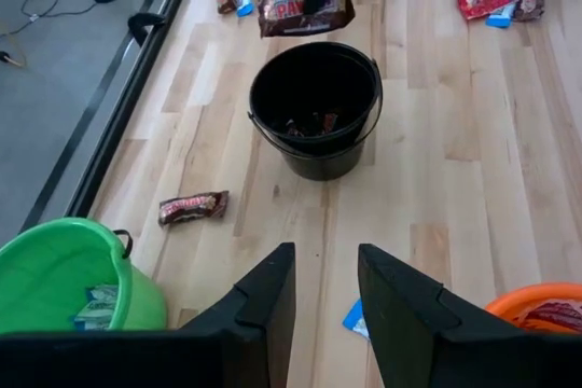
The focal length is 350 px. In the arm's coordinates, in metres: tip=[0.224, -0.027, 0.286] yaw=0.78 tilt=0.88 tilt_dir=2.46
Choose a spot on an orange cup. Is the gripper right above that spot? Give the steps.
Orange cup: at (555, 307)
Where the gripper would land: (345, 356)
Error right in the picture ~ 0.155 m
Error up in the picture ~ 0.019 m
Picture right, in the arm's axes = (cos(yaw), sin(yaw)) = (cos(0.78), sin(0.78)) = (0.711, 0.703)
Picture up, in the arm's axes = (-sin(yaw), cos(yaw)) = (-0.703, 0.711)
Move = error right * picture right + error up * picture up = 0.155 * (0.711, 0.703) + 0.019 * (-0.703, 0.711) = (0.097, 0.122) m
Target = tip + move = (0.224, -0.027) + (0.097, 0.122) = (0.321, 0.095) m
Length of the move = sqrt(0.097**2 + 0.122**2) = 0.156 m
Lined up (within 0.02 m)? 0.156 >= 0.02, so no
